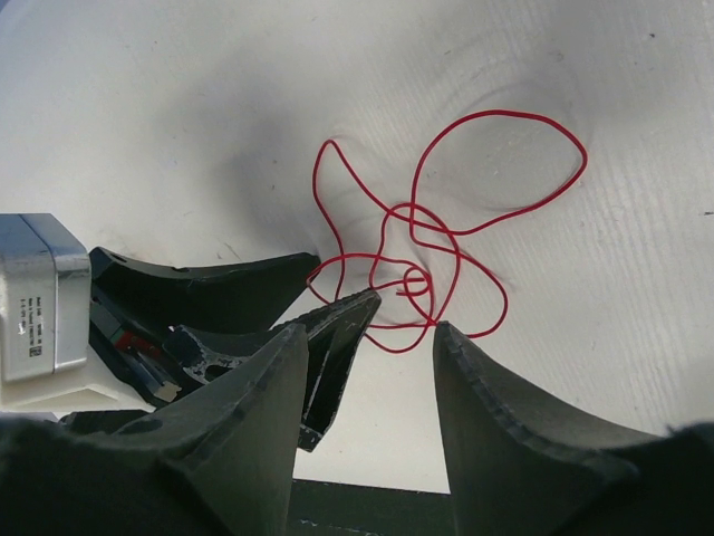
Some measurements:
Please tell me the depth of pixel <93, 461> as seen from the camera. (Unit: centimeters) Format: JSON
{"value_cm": 4.1}
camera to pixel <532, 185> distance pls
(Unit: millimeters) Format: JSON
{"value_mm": 211}
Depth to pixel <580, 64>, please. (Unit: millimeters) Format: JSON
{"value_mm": 178}
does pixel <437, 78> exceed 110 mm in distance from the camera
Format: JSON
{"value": true}
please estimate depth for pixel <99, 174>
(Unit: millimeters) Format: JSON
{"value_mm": 359}
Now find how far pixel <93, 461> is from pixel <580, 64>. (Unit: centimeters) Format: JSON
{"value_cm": 19.7}
